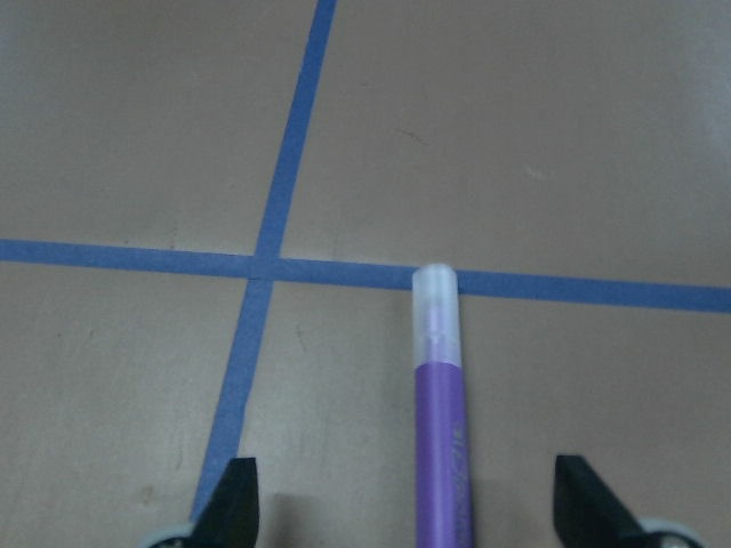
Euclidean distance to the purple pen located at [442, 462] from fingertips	13 mm.
